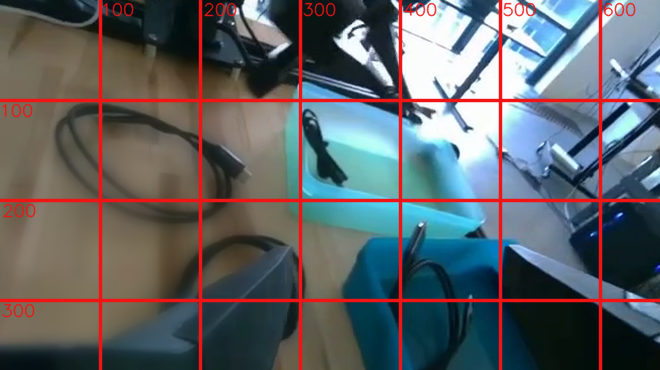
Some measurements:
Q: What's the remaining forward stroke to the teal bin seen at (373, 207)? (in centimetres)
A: Approximately 30.5 cm
